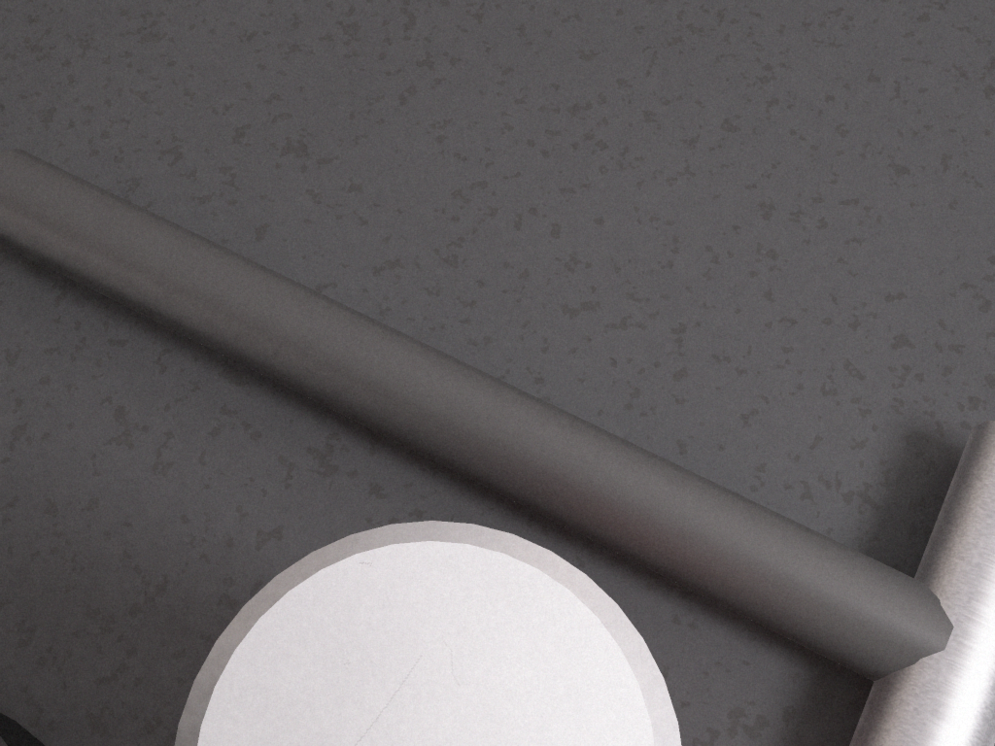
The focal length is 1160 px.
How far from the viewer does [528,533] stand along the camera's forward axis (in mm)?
282

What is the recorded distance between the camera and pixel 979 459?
26.8cm

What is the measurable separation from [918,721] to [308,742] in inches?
5.81

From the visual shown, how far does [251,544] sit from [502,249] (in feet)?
0.336

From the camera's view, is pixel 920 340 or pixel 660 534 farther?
pixel 920 340

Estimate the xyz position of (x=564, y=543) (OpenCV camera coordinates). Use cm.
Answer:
(1.6, 4.1, 28.1)

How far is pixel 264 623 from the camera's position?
15.2 centimetres

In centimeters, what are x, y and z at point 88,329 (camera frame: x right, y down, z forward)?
(-10.7, -1.1, 30.5)

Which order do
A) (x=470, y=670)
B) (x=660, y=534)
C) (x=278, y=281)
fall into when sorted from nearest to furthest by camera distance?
1. (x=470, y=670)
2. (x=660, y=534)
3. (x=278, y=281)

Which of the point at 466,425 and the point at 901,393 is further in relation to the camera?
the point at 901,393

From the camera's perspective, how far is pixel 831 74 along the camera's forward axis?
1.105 feet

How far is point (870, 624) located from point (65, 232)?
0.211 metres

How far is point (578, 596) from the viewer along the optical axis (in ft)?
0.504

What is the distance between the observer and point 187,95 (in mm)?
335

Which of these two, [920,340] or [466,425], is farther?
[920,340]

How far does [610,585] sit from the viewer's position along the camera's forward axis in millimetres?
277

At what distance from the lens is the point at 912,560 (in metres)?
0.279

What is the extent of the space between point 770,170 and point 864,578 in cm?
12.4

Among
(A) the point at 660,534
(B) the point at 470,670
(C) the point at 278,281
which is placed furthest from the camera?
(C) the point at 278,281

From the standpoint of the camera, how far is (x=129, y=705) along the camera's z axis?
266 mm

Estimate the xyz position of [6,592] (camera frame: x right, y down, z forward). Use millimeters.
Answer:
(-117, 52, 277)

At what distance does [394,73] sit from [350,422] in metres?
0.109

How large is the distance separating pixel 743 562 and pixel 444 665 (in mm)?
121
